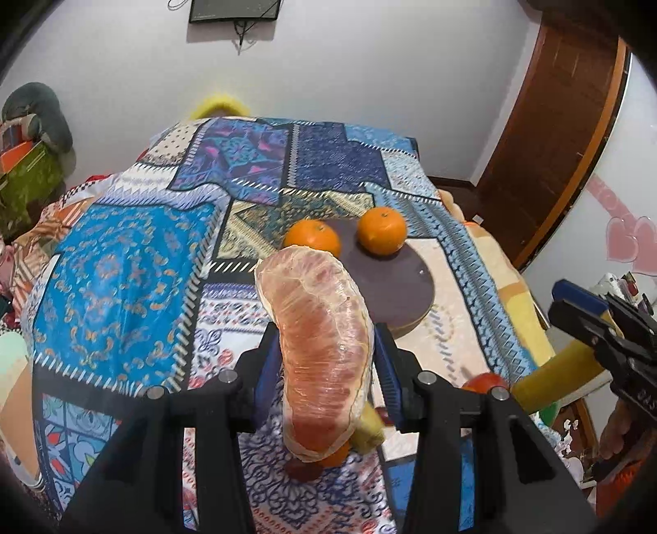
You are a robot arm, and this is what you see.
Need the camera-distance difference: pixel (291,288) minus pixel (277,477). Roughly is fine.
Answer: -1 inch.
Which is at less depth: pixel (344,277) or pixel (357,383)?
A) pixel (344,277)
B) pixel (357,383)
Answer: B
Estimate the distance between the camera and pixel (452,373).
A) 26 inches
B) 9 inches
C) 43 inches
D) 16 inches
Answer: B
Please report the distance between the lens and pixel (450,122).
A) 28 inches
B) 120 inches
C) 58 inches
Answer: C
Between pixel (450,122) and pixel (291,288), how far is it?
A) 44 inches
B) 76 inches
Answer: B
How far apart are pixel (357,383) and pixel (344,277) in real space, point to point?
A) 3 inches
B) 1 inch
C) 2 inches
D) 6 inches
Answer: C
